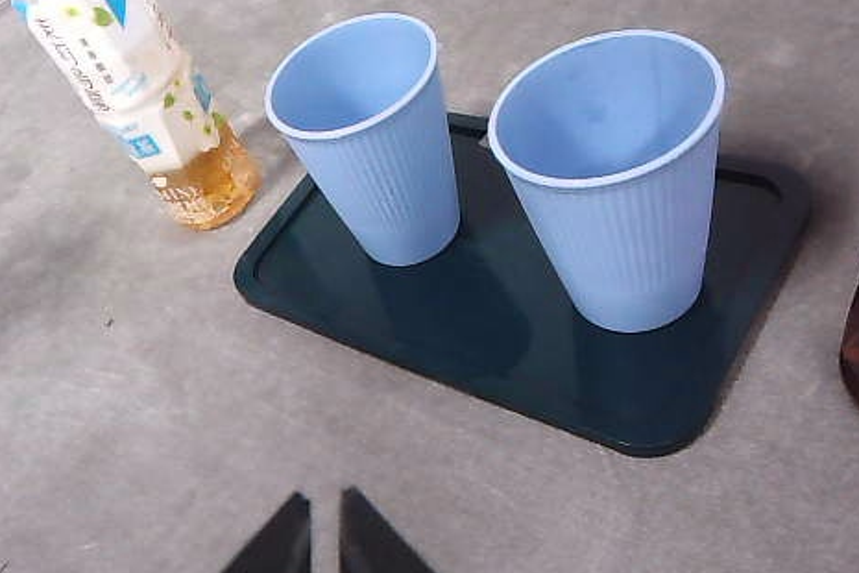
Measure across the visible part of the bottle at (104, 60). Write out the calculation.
Real span ≈ 6.0 cm
Endpoints: (71, 82), (165, 20)
Span in pixels = √((165 − 71)² + (82 − 20)²) = 113 px
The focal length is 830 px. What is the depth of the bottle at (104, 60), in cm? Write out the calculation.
Depth = focal length × real span ÷ span in pixels = 830 × 6.0 ÷ 113 = 44.1 cm
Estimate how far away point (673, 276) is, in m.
0.339
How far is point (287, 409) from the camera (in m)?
0.422
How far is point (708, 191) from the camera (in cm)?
31.5
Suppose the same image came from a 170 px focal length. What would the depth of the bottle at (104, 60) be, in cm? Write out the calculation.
Depth = focal length × real span ÷ span in pixels = 170 × 6.0 ÷ 113 = 9.0 cm
